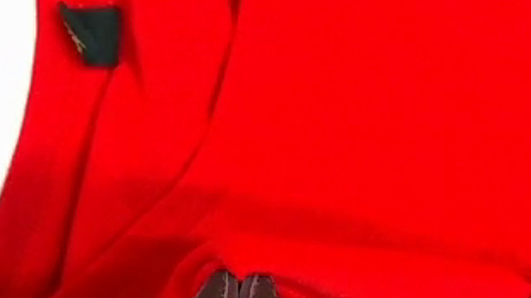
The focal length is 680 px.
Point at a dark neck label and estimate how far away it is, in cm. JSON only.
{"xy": [88, 33], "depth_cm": 18.1}
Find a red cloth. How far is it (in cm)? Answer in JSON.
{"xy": [451, 53], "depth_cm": 23.0}
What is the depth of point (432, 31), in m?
0.23
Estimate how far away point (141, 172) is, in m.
0.20
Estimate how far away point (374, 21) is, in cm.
21.8
